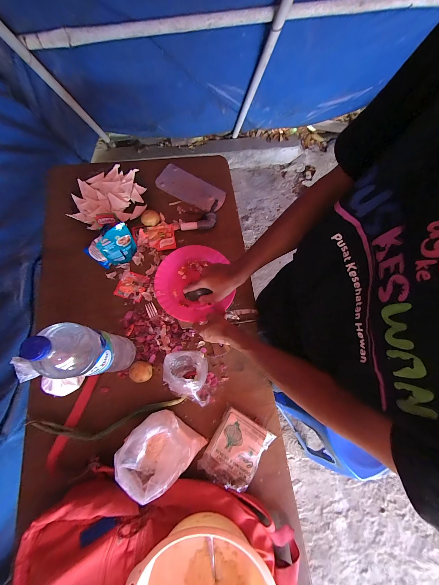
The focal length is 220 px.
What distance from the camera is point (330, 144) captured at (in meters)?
1.85

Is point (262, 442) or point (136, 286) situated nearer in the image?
point (262, 442)

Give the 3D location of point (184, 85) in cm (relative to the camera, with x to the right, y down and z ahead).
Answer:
(-17.8, -105.6, 112.6)

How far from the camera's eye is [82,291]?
2.059ft

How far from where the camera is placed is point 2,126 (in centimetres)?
80.8

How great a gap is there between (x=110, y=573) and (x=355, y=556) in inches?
51.72

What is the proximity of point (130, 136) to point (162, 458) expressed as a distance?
1.83m

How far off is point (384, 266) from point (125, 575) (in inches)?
28.04

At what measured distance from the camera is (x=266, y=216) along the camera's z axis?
1.68m

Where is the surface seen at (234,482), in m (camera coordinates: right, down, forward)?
(0.032, 0.401, 0.469)

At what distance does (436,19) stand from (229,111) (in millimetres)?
1024

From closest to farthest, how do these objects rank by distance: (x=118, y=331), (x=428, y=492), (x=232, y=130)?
(x=428, y=492) < (x=118, y=331) < (x=232, y=130)

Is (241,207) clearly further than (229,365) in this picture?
Yes

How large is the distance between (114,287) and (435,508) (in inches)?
27.31

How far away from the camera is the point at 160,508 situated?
464 mm

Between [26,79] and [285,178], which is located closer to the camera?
[26,79]

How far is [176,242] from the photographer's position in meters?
0.69

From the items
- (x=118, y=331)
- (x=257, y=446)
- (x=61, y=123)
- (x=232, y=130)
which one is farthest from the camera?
(x=232, y=130)

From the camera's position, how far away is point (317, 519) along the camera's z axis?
1.12 meters

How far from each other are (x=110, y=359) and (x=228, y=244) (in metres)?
0.46

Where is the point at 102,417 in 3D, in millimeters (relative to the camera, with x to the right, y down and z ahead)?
(-286, 303, 540)

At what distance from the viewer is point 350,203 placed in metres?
0.23

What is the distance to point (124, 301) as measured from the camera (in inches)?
24.82
